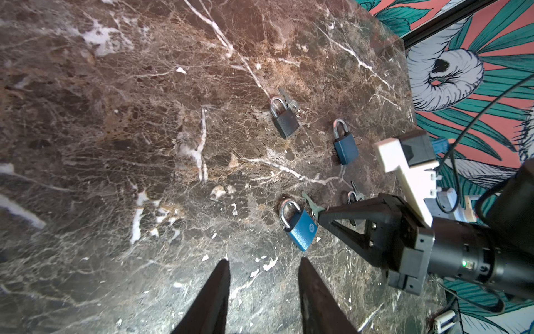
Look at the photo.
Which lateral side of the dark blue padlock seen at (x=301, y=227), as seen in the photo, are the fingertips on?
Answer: Left.
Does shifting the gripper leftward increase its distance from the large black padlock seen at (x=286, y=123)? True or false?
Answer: True.
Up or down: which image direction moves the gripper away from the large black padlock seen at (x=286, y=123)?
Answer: Down.
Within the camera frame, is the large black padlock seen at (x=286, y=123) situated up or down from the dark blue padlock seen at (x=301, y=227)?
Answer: Up.
